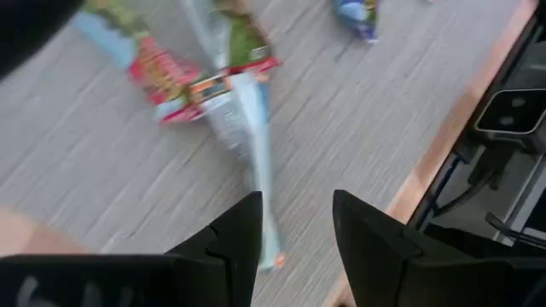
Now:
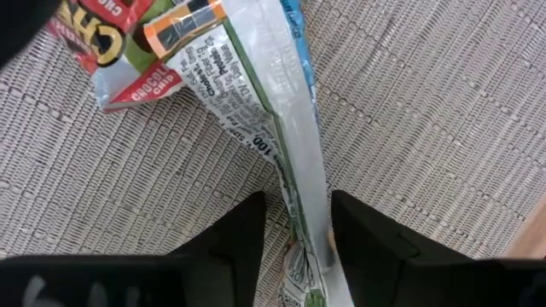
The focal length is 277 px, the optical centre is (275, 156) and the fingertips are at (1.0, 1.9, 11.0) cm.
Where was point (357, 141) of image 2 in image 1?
[294, 150]
